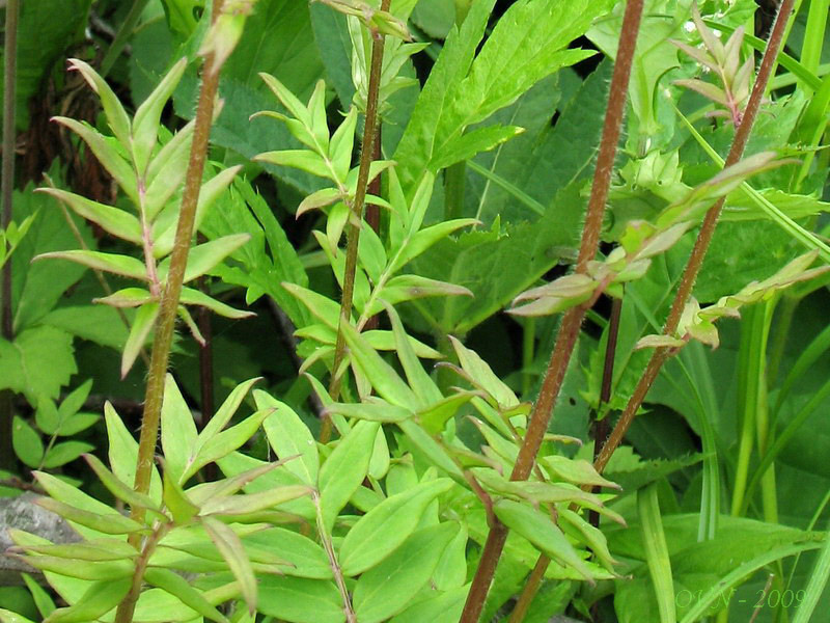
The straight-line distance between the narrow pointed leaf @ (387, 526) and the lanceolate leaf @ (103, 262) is 13 cm.
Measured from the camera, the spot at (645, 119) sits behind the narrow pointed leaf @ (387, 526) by 18 cm.
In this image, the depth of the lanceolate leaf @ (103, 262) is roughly 43 cm.
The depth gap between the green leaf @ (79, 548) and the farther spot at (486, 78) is 25 cm.
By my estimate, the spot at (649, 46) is 65 cm from the camera.
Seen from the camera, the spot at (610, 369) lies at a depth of 71 cm.
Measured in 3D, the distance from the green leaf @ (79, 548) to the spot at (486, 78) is 33 cm.
